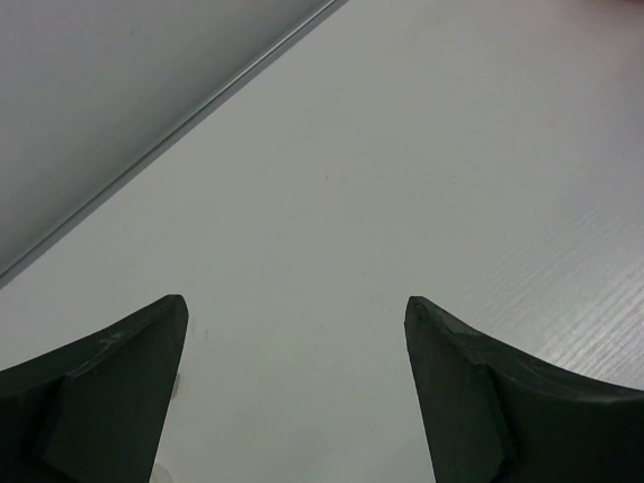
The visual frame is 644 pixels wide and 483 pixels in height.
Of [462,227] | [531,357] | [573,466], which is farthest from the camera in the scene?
[462,227]

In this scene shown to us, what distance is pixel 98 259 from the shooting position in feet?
1.508

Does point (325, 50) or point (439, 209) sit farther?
point (325, 50)

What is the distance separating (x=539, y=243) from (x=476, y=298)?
6.1cm

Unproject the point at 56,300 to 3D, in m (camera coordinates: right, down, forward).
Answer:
(-0.280, 0.062, 0.452)

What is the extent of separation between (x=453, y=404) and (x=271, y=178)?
0.354 meters

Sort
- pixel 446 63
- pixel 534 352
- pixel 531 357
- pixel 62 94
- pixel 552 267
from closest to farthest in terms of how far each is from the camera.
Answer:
pixel 531 357 → pixel 534 352 → pixel 552 267 → pixel 446 63 → pixel 62 94

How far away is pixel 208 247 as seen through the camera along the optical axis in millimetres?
417

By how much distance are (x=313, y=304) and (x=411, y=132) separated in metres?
0.179

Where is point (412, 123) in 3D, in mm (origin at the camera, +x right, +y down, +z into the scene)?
(82, -107, 406)

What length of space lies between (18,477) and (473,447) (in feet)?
0.265

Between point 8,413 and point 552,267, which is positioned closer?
point 8,413

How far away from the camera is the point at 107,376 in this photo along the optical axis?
92 millimetres

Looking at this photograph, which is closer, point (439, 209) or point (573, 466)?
point (573, 466)

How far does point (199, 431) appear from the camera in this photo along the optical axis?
0.334 m

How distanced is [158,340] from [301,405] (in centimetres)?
21.9

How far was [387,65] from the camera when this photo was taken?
0.450 metres

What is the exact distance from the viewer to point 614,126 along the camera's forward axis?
34.1cm

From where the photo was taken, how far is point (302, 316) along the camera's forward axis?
0.352m

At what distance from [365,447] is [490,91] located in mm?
313

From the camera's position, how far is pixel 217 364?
356mm

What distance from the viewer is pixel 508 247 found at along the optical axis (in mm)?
324

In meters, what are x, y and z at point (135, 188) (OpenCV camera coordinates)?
(-0.211, -0.060, 0.492)
